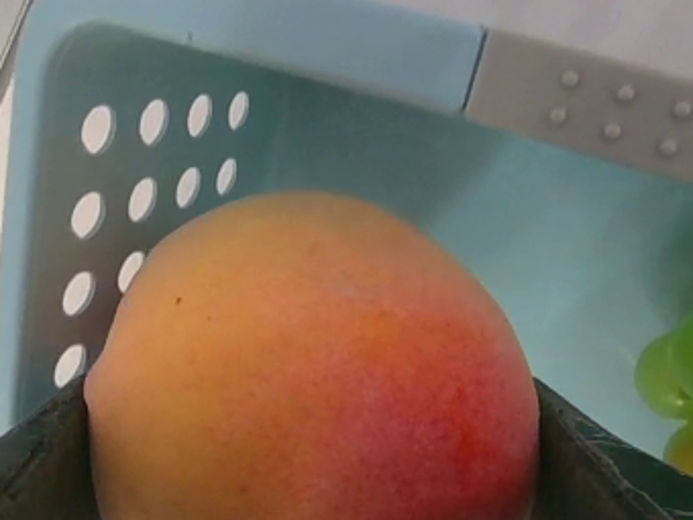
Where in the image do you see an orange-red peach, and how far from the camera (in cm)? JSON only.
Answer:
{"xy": [310, 400], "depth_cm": 10.2}

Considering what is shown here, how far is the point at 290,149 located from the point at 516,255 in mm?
58

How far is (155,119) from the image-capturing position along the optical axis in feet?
0.486

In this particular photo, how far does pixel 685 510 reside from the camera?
3.31 inches

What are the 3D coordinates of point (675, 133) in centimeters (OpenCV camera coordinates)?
(3.7, -1.4, 9.0)

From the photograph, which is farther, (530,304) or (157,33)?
(530,304)

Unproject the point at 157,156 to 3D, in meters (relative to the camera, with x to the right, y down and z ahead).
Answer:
(-0.035, -0.019, 0.149)

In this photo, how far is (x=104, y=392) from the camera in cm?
11.5

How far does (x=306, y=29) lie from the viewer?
0.101 m

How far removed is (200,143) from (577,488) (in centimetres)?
9.9

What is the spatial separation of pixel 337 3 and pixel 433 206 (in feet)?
0.291

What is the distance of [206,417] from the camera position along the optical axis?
10.4 cm

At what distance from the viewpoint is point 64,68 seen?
0.117 metres

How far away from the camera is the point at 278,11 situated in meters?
0.101

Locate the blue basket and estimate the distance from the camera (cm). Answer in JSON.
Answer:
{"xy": [280, 13], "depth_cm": 10.1}

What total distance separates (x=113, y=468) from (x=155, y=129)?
0.213 ft

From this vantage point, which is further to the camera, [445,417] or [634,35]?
[634,35]

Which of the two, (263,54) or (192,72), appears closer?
(263,54)

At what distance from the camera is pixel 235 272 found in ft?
0.363
